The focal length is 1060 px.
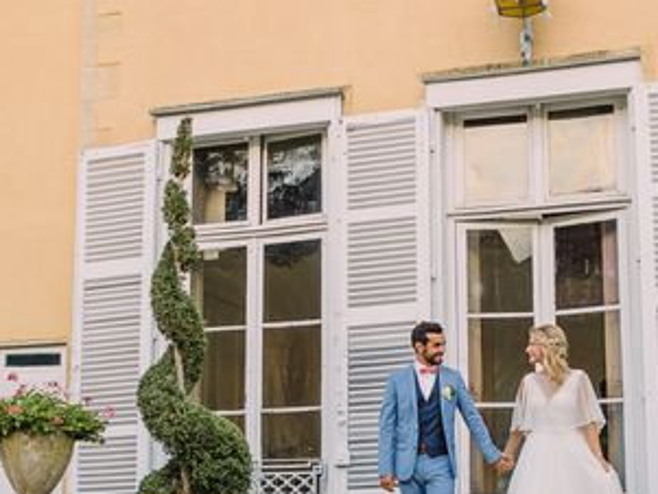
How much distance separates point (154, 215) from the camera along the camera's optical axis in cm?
718

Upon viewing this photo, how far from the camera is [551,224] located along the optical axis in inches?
255

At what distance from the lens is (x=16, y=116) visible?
7.89m

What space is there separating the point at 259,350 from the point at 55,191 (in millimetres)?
1929

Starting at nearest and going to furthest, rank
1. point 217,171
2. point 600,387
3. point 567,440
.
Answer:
point 567,440 < point 600,387 < point 217,171

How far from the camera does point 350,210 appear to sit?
264 inches

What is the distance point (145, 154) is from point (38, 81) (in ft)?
3.67

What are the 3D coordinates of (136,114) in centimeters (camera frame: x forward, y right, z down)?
(750, -129, -88)

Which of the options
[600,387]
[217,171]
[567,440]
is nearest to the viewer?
[567,440]

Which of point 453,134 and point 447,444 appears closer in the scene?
point 447,444

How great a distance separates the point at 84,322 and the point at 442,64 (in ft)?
9.52

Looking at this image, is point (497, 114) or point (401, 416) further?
point (497, 114)

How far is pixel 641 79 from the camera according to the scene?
20.4ft

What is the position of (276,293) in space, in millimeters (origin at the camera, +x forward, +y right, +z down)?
(6974, -335, 310)

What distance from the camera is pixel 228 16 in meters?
7.39

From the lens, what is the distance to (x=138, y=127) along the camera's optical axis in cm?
747

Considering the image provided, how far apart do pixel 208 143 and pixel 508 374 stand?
102 inches

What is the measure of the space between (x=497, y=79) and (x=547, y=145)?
1.67 feet

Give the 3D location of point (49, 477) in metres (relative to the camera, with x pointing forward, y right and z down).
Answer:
(4.69, -1.21, 1.01)

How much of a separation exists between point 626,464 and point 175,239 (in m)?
2.88

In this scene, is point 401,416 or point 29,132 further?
point 29,132

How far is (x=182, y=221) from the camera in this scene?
5110mm

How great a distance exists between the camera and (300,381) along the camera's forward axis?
677cm
